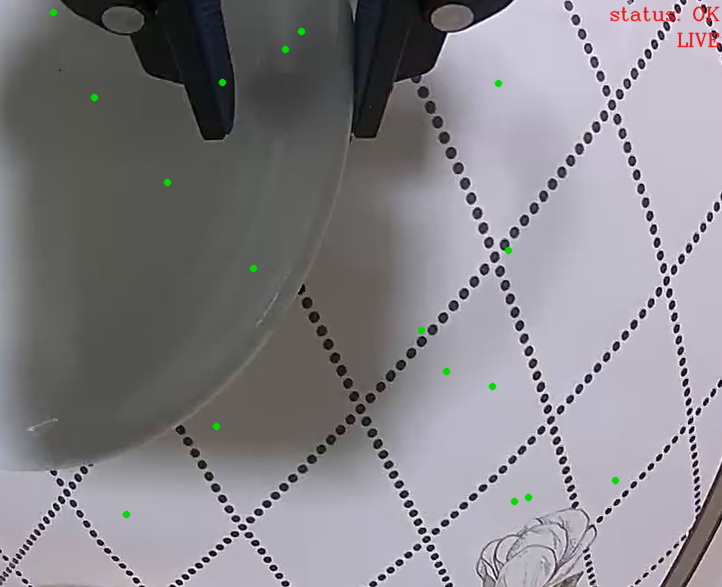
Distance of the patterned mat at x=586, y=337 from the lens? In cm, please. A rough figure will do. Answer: 18
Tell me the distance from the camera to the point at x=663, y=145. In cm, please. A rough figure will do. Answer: 17
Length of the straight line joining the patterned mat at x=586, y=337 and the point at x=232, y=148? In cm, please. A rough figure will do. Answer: 13
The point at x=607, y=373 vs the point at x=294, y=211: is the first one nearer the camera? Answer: nope
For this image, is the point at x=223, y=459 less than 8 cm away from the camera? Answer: nope
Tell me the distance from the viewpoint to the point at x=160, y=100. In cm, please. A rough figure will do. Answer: 13
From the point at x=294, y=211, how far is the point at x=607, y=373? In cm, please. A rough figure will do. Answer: 13
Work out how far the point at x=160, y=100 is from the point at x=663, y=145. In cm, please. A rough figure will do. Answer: 16
